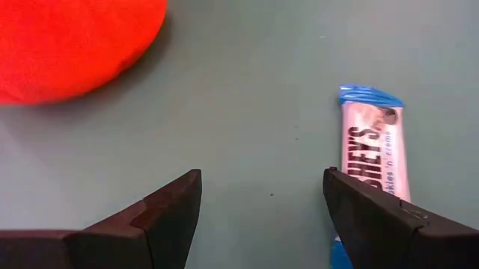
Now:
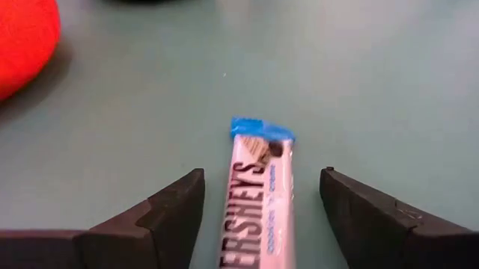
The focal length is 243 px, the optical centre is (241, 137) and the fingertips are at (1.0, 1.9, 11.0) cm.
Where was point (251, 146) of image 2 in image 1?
[364, 113]
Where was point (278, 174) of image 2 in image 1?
[392, 141]
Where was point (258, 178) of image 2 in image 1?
[375, 143]
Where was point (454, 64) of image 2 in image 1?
out of view
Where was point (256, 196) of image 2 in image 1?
[374, 158]
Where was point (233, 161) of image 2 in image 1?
[346, 126]
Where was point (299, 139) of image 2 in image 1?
[407, 107]
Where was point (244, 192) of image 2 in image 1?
[362, 154]
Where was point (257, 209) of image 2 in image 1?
[376, 170]
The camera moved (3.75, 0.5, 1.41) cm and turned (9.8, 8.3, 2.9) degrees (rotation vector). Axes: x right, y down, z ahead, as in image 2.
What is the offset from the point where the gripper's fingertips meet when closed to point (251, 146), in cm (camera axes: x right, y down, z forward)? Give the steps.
Same point in image 1: (364, 113)
Lens distortion: small
With the camera's turn undone = (364, 113) rotated by (-9.8, -8.3, -2.9) degrees = (322, 150)
Parallax in x = 322 - 251 = 71 px
Pixels from centre = 322 - 241 = 81 px
Depth = (focal length * move right - pixels from centre * move ahead) / parallax = (243 * 3.75 - 81 * 1.41) / 71 = (911.25 - 114.21) / 71 = 797.04 / 71 = 11.2 cm
Right of the camera = (x - centre x) * depth / focal length = (251 - 241) * 11.2 / 243 = 0.5 cm
Down from the camera = (y - centre y) * depth / focal length = (146 - 137) * 11.2 / 243 = 0.4 cm
Offset = (right, down, depth) - fingertips = (0.5, 0.4, 11.2) - (1.0, 1.9, 11.0) = (-0.5, -1.5, 0.2) cm
Would closing now pinch that exact spot? maybe
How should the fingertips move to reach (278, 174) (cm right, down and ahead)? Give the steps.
Same point in image 1: (392, 141)
Lens distortion: small
With the camera's turn undone = (392, 141) rotated by (-9.8, -8.3, -2.9) degrees = (350, 175)
Parallax in x = 350 - 278 = 72 px
Pixels from centre = 350 - 241 = 109 px
Depth = (focal length * move right - pixels from centre * move ahead) / parallax = (243 * 3.75 - 109 * 1.41) / 72 = (911.25 - 153.69) / 72 = 757.56 / 72 = 10.5 cm
Right of the camera = (x - centre x) * depth / focal length = (278 - 241) * 10.5 / 243 = 1.6 cm
Down from the camera = (y - centre y) * depth / focal length = (174 - 137) * 10.5 / 243 = 1.6 cm
Offset = (right, down, depth) - fingertips = (1.6, 1.6, 10.5) - (1.0, 1.9, 11.0) = (0.6, -0.3, -0.5) cm
Would closing now pinch that exact spot? yes
